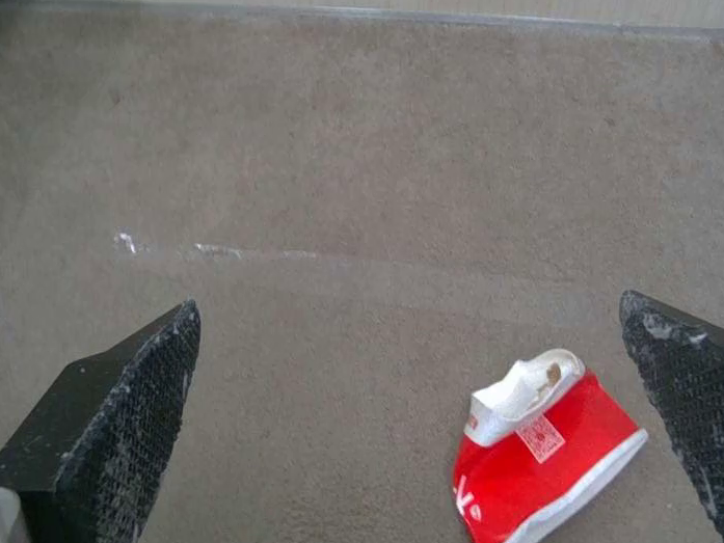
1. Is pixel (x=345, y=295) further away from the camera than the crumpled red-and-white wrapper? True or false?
True
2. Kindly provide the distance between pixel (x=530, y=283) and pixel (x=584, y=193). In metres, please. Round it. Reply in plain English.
The distance of pixel (x=530, y=283) from pixel (x=584, y=193) is about 0.13 m.
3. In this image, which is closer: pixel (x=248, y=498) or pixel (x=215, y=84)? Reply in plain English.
Of the two, pixel (x=248, y=498) and pixel (x=215, y=84), the one nearest the camera is pixel (x=248, y=498).
